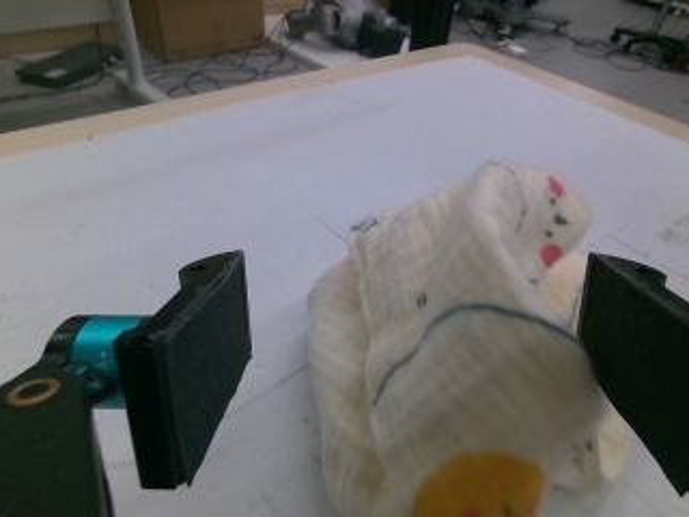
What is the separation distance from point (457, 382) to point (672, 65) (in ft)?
11.771

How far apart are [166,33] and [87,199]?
214.0cm

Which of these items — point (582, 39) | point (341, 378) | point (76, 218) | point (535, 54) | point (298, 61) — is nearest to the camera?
point (341, 378)

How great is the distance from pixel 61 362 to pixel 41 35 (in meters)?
2.482

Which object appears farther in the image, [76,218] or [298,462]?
[76,218]

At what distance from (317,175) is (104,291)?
0.463 feet

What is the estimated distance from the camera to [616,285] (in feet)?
0.277

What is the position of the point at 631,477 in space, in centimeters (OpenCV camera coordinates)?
(10.3, 7.8, 16.1)

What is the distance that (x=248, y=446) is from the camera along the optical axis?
0.162 metres

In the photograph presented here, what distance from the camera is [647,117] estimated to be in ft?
1.416

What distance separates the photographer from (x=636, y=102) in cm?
227.1

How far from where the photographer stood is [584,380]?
8.7cm

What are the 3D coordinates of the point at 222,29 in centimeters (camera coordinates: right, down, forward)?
(-56.8, -107.6, 221.5)

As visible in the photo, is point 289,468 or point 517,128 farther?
point 517,128

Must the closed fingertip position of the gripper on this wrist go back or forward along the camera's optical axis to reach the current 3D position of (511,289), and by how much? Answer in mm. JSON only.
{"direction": "back", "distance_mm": 21}

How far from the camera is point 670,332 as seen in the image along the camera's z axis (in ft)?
0.230

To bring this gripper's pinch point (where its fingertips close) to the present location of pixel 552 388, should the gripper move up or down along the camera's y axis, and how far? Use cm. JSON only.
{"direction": "down", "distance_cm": 1.8}

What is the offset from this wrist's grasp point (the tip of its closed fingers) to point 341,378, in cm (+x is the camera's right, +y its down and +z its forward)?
(-1.6, 2.9, 3.0)

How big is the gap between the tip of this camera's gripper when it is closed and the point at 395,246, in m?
0.028

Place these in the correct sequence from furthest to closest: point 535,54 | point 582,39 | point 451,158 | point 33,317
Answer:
point 582,39 > point 535,54 > point 451,158 > point 33,317

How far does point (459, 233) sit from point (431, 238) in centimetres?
2.4

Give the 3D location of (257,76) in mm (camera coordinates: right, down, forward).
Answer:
(-385, -809, 2095)

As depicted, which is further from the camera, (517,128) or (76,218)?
(517,128)

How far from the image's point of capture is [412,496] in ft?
0.335

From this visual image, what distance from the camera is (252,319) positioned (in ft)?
0.674

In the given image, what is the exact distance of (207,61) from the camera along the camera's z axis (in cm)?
217.8

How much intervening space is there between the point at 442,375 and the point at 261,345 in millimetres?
111
